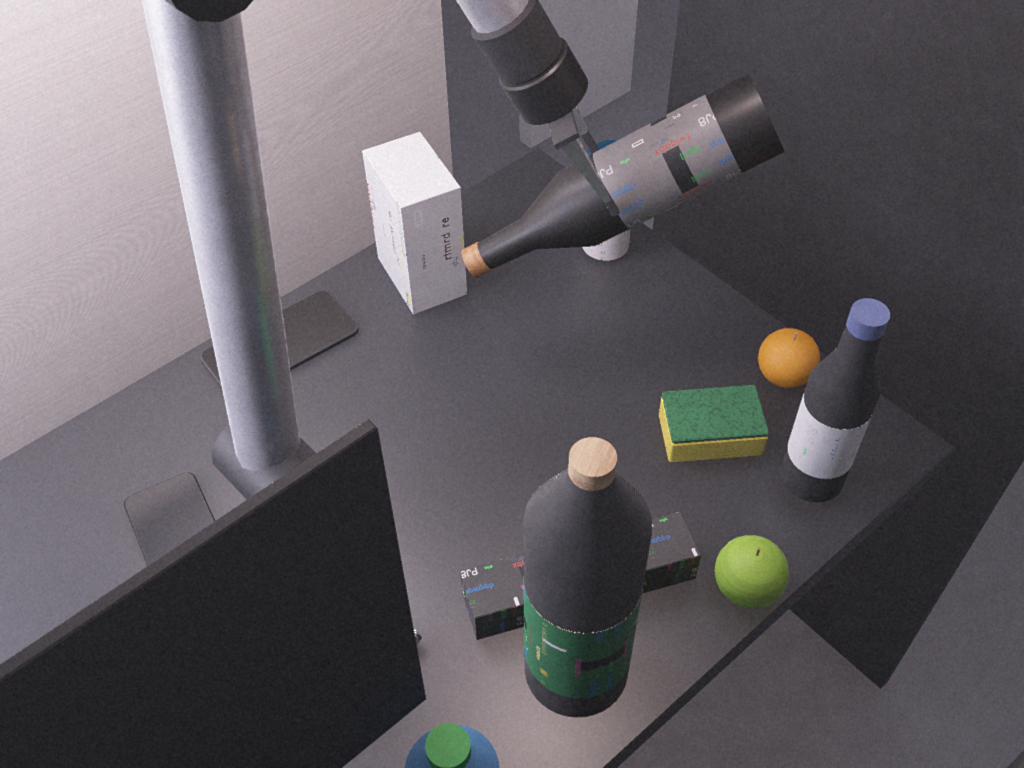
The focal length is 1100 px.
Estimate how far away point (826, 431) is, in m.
0.952
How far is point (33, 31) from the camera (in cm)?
104.6
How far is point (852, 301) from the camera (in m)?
1.445
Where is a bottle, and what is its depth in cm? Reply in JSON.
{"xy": [836, 408], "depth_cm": 92.6}
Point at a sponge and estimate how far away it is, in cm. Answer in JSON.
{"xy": [713, 423], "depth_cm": 104.6}
